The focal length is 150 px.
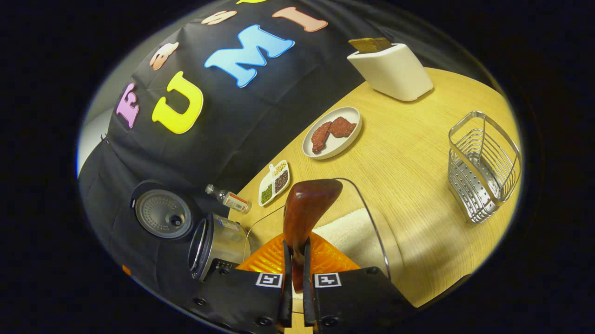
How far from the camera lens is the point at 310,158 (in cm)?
43.9

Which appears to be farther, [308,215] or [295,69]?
[295,69]

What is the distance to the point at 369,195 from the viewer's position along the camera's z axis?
0.756 feet

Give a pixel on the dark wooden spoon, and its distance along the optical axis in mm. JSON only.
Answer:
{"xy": [309, 204], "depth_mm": 82}

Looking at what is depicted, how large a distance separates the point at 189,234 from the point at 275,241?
19.98 inches

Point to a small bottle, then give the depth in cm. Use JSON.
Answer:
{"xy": [230, 199], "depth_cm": 48.3}

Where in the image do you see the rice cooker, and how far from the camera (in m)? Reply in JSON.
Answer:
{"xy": [216, 243], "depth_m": 0.235}

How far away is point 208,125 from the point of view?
588mm

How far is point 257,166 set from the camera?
2.470ft

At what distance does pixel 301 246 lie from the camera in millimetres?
103

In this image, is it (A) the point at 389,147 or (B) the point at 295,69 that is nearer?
(A) the point at 389,147

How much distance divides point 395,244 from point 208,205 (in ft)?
3.60

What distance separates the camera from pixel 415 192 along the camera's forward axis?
0.547ft

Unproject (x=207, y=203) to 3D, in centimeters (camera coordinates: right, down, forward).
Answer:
(-64.8, 26.8, 87.5)

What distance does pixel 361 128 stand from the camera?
1.143 feet

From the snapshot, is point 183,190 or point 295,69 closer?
point 295,69

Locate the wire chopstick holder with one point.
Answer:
(483, 167)

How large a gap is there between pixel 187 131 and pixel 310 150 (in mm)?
639

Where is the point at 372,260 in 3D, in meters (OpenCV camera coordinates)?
(0.102, 0.141, 0.149)

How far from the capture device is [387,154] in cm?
24.7

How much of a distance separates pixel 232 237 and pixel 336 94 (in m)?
0.72
